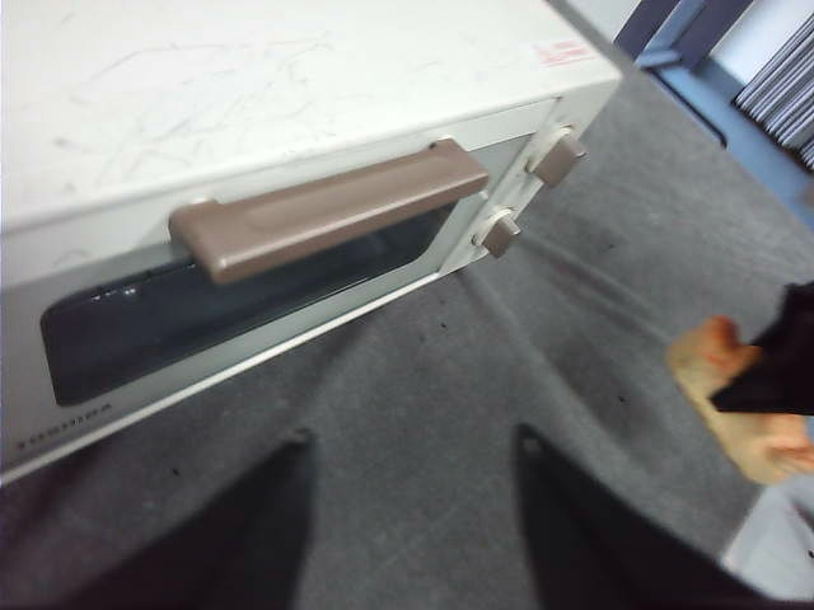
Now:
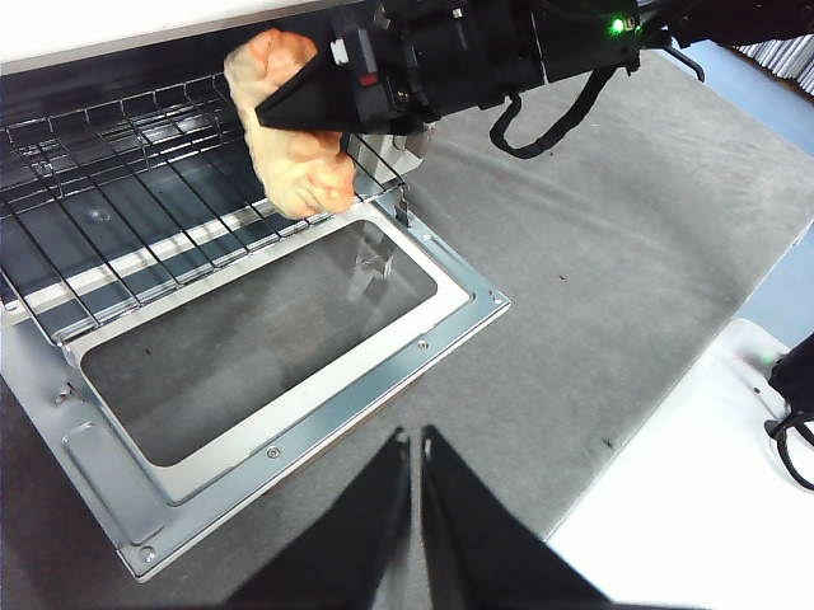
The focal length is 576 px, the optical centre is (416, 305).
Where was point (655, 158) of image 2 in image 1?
[712, 260]
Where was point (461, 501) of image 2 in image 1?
on the gripper
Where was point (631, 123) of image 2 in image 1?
[688, 218]
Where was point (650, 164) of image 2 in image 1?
[707, 267]
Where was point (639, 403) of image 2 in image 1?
hidden
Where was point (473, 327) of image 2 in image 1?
hidden
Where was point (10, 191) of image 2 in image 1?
hidden
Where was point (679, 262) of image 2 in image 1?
hidden
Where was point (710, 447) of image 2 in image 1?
out of view
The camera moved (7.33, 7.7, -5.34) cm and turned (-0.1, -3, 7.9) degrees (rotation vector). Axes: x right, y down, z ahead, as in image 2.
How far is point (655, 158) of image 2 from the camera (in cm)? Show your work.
In image 1: (712, 260)
Lens distortion: small
Corrected for the turn = (712, 260) rotated by (0.1, 3, -7.9) degrees = (742, 214)
Parallax in x = 742 − 655 = 87 px
Pixels from centre = 742 − 416 = 326 px
Depth = (focal length × move right − pixels from centre × move ahead) ÷ parallax = (576 × 7.33 − 326 × (-5.34)) ÷ 87 = (4222.08 − (-1740.84)) ÷ 87 = 5962.92 ÷ 87 = 68.5 cm
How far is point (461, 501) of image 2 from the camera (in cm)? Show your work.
In image 1: it moves with the camera, so can't triangulate
Depth ≈ 8.6 cm
